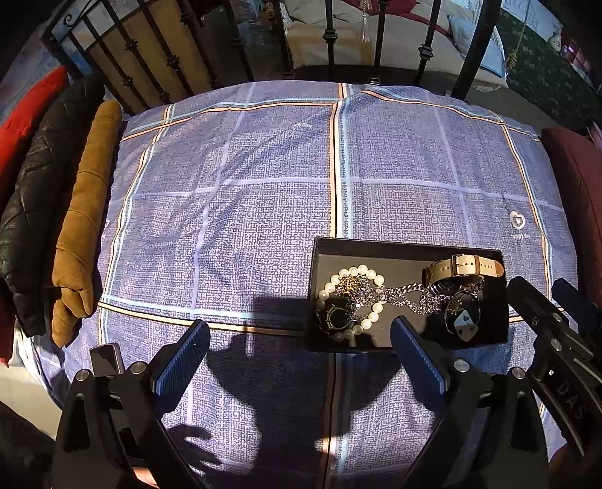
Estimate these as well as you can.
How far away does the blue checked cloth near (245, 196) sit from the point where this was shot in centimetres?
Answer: roughly 25.7 cm
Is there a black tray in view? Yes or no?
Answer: yes
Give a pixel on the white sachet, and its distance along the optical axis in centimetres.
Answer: white sachet not visible
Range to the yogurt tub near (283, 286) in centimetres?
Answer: not found
